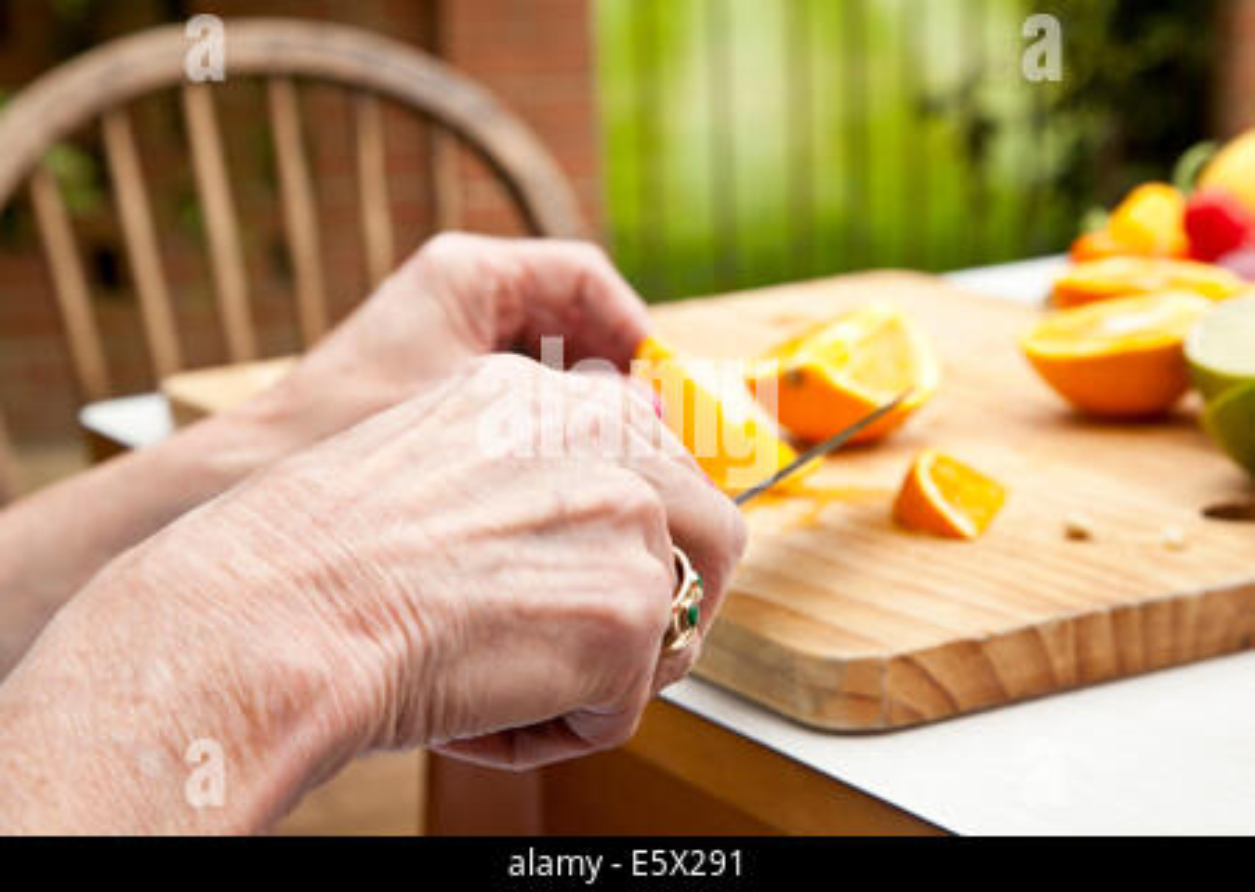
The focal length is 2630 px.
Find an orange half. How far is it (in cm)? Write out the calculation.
Position in the image: (1116, 352)
Edges: (1033, 366), (1208, 308)
Size in the image = sqrt((1208 - 1033)^2 + (366 - 308)^2) = 184 px
Real size ≈ 6.6 cm
Depth = focal length * real size / size in the image = 2630 * 6.6 / 184 = 94.3 cm
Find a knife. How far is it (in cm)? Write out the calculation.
Position in the image: (821, 450)
Edges: (737, 503), (910, 391)
Size in the image = sqrt((910 - 737)^2 + (503 - 391)^2) = 206 px
Real size ≈ 6.3 cm
Depth = focal length * real size / size in the image = 2630 * 6.3 / 206 = 80.4 cm
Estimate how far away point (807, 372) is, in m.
0.885
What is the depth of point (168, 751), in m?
0.626
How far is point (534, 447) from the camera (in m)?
0.685
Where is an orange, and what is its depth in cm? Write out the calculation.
Position in the image: (849, 374)
Edges: (757, 394), (932, 352)
Size in the image = sqrt((932 - 757)^2 + (394 - 352)^2) = 180 px
Real size ≈ 6.2 cm
Depth = focal length * real size / size in the image = 2630 * 6.2 / 180 = 90.6 cm
